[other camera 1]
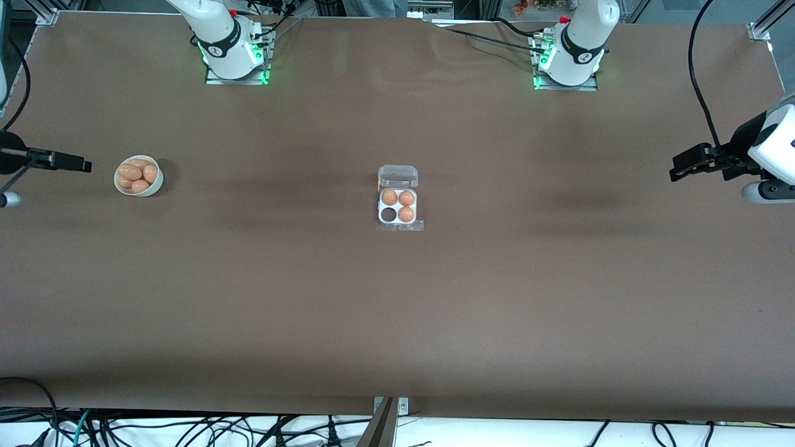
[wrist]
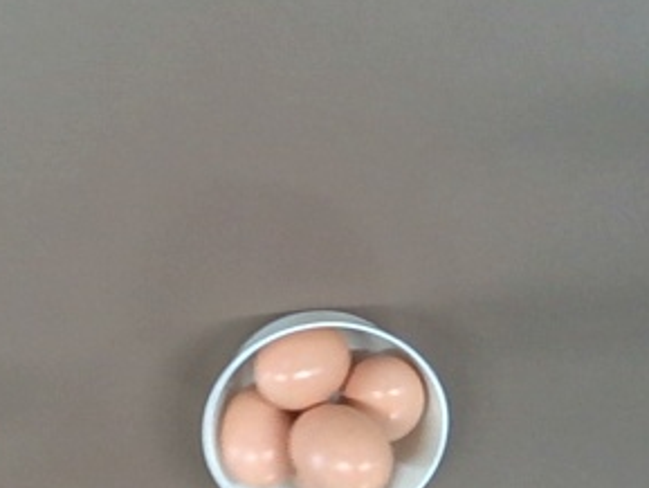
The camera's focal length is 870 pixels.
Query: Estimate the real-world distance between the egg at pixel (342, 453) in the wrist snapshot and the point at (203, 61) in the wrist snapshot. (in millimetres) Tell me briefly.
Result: 189 mm or so.
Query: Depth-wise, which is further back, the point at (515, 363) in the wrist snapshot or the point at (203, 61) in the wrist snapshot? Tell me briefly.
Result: The point at (515, 363) in the wrist snapshot is further away.
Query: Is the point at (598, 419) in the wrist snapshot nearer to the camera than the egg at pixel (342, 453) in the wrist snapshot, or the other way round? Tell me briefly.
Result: It's the egg at pixel (342, 453) in the wrist snapshot.
